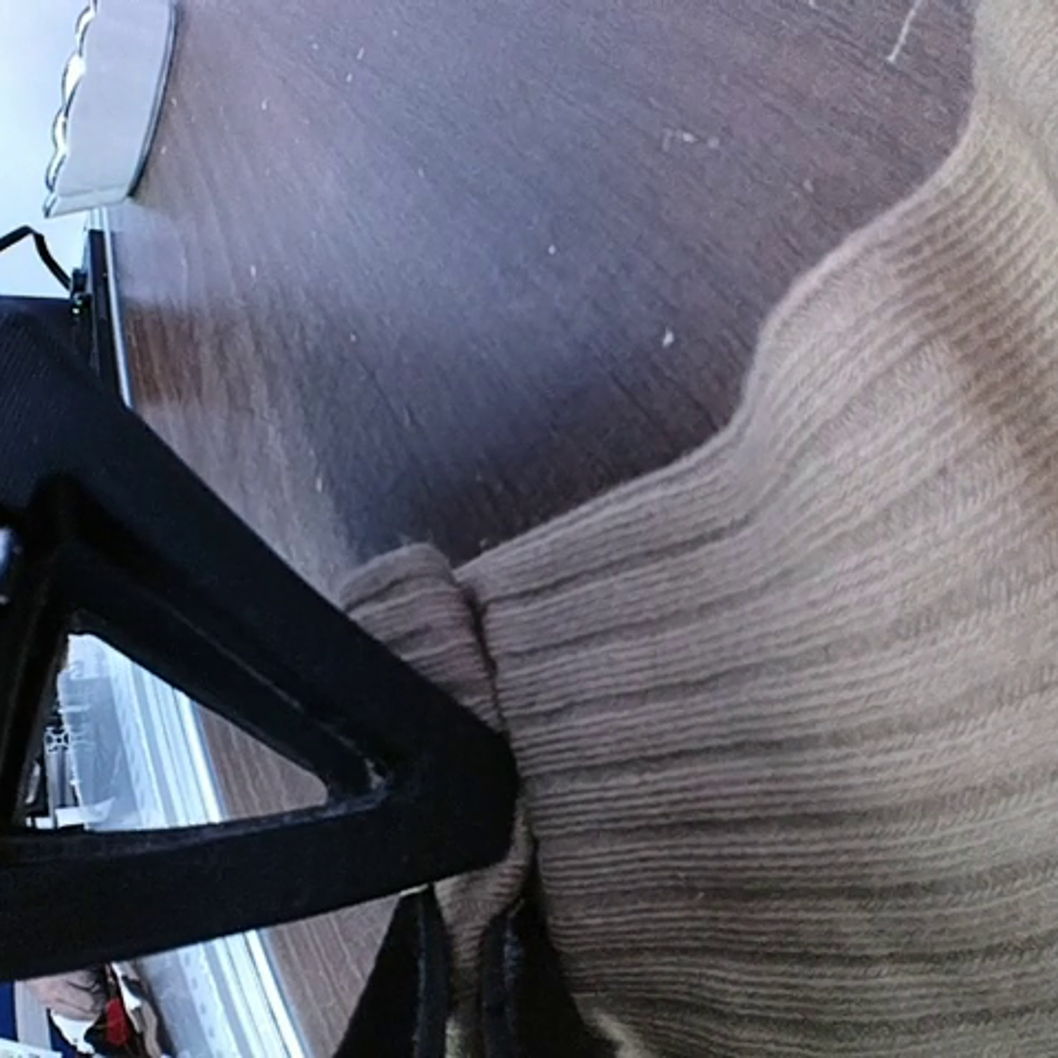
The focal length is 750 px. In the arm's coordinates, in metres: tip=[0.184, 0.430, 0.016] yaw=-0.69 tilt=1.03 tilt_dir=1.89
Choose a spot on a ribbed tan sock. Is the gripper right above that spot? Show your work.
Ribbed tan sock: at (814, 684)
Where the gripper would land: (521, 906)
Gap right in the image ≈ 0.046 m
Gap up in the image ≈ 0.038 m
Image right, in the arm's axes = (cos(yaw), sin(yaw)) = (cos(-0.69), sin(-0.69)) = (0.771, -0.637)
Image up, in the arm's axes = (-sin(yaw), cos(yaw)) = (0.637, 0.771)
Move = gap right · image right + gap up · image up = 0.046 · (0.771, -0.637) + 0.038 · (0.637, 0.771) = (0.060, 0.000) m
Target = tip + move = (0.184, 0.430) + (0.060, 0.000) = (0.244, 0.430) m
Length of the move = √(0.060² + 0.000²) = 0.060 m
Lined up (within 0.02 m)? 0.060 ≥ 0.02, so no
